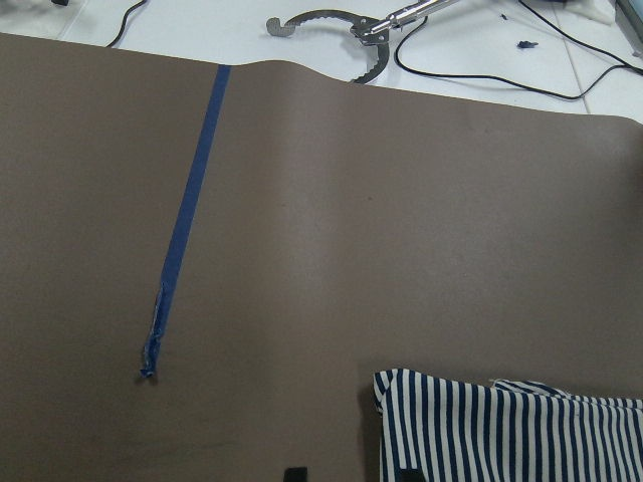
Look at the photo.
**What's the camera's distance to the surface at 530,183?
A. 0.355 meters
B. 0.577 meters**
A

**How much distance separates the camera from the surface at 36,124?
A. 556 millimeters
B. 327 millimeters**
B

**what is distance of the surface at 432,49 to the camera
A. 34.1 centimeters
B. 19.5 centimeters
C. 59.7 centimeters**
C

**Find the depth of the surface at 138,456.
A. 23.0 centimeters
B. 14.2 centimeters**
A

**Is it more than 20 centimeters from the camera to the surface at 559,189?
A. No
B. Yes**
B

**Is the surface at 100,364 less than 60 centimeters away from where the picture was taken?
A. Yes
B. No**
A

